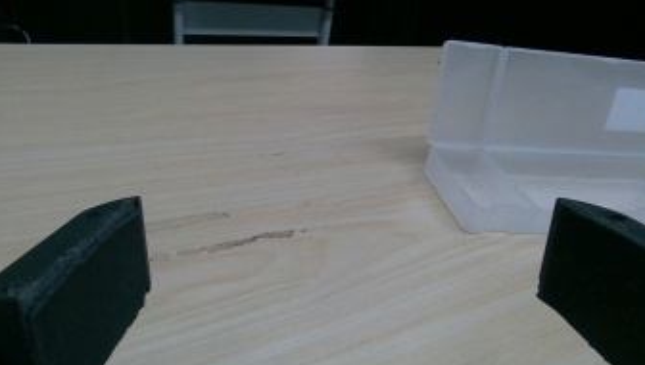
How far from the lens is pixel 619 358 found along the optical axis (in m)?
0.076

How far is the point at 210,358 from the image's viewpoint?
161 mm

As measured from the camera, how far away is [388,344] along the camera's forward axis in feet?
0.586

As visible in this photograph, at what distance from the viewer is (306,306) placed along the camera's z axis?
189mm

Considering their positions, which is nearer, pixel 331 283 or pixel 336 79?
pixel 331 283

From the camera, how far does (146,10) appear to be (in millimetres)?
1786

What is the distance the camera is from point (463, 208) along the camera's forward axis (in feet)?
0.838

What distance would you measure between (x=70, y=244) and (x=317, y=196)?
0.654 ft

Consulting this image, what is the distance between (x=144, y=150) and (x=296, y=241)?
131mm

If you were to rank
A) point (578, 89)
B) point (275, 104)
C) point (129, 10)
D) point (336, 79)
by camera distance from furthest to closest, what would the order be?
point (129, 10), point (336, 79), point (275, 104), point (578, 89)

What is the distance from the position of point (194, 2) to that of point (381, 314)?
6.921 feet

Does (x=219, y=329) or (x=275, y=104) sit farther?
(x=275, y=104)

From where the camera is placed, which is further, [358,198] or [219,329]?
[358,198]

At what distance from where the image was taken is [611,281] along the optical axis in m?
0.077

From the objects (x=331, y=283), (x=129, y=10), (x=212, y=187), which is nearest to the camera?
(x=331, y=283)

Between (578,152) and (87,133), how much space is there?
36.8 cm

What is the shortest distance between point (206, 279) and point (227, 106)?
19.7cm

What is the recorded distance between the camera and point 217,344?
0.546 feet

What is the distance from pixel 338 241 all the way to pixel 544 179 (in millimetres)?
192

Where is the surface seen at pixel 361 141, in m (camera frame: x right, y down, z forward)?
(0.031, -0.033, 0.334)

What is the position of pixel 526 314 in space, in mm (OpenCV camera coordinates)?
(100, 64, 206)

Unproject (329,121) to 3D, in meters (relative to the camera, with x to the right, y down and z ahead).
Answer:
(0.005, -0.051, 0.355)

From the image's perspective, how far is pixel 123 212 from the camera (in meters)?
0.079
